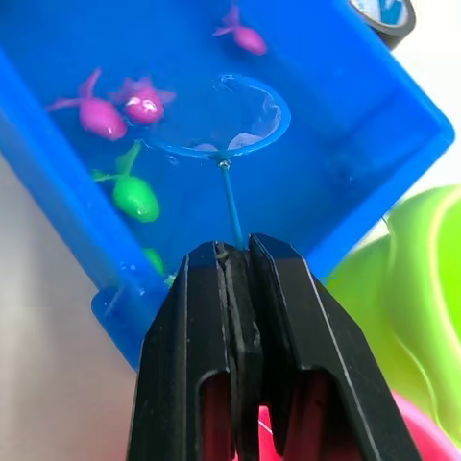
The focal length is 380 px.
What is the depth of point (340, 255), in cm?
14.6
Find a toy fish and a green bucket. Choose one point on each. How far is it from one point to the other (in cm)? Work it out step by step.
Toy fish: at (143, 100), depth ≈ 19.6 cm
Green bucket: at (428, 290), depth ≈ 14.8 cm
Gap in the image plane ≈ 15.1 cm
Depth gap = 19.6 − 14.8 = 4.8 cm
Straight-line distance = √(gap in the image plane² + depth gap²) = √(15.1² + 4.8²) = 15.8 cm
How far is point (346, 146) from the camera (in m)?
0.259
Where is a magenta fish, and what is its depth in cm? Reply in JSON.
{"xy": [100, 117], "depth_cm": 18.5}
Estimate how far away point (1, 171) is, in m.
0.185
